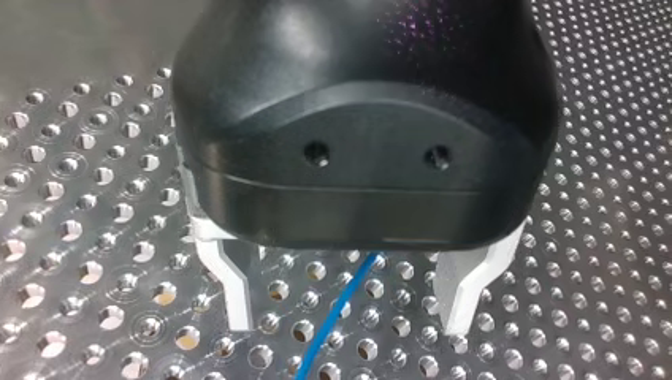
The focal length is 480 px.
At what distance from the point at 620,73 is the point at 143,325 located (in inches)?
12.60

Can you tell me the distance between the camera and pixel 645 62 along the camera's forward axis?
1.085 feet

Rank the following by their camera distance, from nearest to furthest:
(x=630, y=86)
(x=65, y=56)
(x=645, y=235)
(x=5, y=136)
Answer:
(x=5, y=136)
(x=65, y=56)
(x=645, y=235)
(x=630, y=86)

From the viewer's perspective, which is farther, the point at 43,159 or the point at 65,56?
the point at 65,56

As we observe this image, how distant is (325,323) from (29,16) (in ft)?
0.63

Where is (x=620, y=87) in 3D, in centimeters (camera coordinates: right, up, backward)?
(18.1, 7.6, -31.3)

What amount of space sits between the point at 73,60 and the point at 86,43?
0.01 metres

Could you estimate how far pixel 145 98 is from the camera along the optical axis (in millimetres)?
220

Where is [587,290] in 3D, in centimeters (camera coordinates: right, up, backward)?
(12.4, -4.3, -24.4)

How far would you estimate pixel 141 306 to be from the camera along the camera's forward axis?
185mm

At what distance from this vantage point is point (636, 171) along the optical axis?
0.29m

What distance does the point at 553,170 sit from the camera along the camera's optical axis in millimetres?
269

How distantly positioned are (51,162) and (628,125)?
0.32 m

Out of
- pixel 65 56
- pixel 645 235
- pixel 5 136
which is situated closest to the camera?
pixel 5 136

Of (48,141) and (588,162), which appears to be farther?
(588,162)

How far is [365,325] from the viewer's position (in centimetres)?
20.6

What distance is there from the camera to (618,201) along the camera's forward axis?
0.27m

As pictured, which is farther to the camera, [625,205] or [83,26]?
[625,205]

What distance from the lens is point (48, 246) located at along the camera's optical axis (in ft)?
0.61

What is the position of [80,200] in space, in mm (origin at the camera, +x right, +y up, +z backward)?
(-105, 2, -194)

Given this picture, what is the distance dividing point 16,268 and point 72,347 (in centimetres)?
3.7

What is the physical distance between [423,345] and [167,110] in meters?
0.16

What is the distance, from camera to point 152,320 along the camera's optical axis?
184 mm
